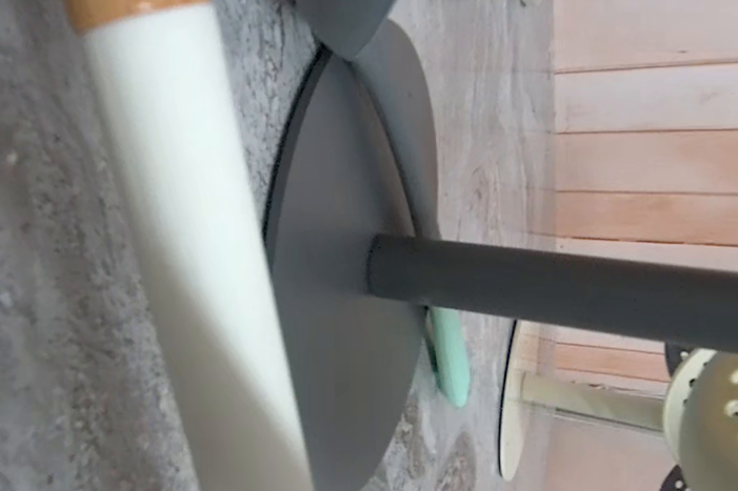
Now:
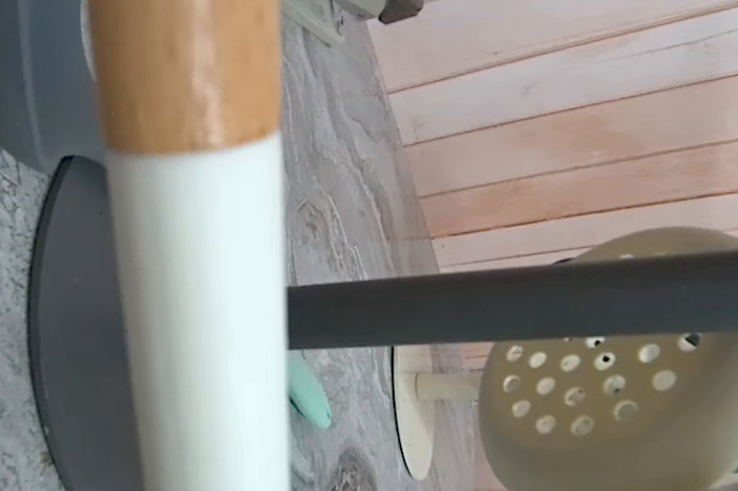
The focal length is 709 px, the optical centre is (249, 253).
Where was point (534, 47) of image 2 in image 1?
[727, 54]
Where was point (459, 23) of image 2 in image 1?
[650, 11]
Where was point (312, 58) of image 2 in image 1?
[509, 15]
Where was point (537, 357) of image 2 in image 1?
out of view
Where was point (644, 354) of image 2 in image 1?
out of view
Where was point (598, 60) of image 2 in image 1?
out of view
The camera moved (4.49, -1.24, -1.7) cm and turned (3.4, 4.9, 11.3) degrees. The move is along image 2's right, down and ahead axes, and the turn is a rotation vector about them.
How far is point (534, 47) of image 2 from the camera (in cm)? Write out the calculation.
Match in image 1: (727, 54)
Lens distortion: small, but non-square pixels can throw off triangulation
Depth ≈ 58.2 cm
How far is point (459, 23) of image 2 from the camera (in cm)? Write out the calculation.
Match in image 1: (650, 11)
Lens distortion: small, but non-square pixels can throw off triangulation
Depth ≈ 57.3 cm
